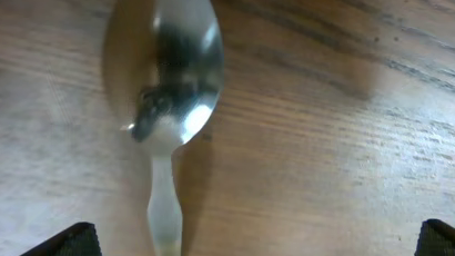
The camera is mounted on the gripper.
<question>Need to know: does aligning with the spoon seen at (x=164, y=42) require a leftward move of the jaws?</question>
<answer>Yes</answer>
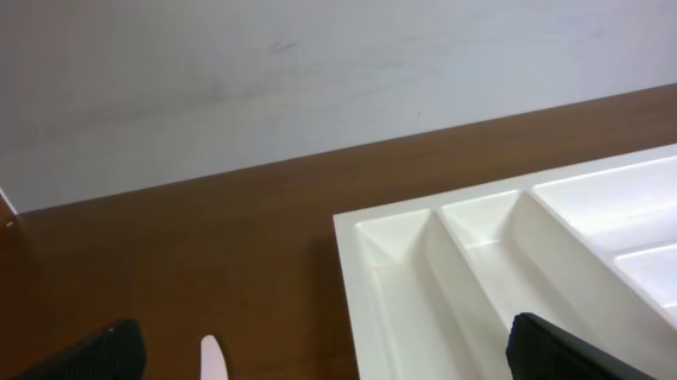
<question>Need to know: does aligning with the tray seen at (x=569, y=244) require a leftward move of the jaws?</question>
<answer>No</answer>
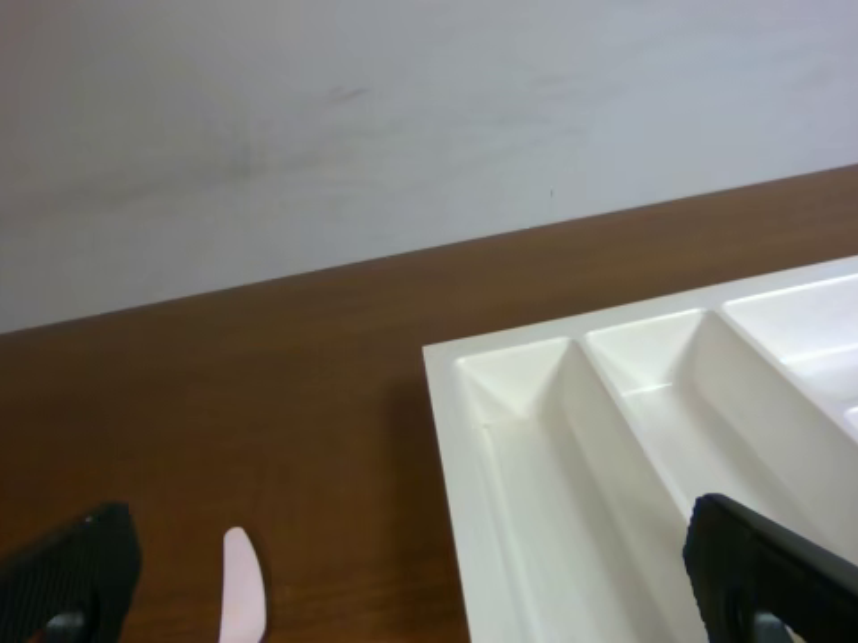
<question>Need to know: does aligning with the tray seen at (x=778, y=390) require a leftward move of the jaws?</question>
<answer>No</answer>
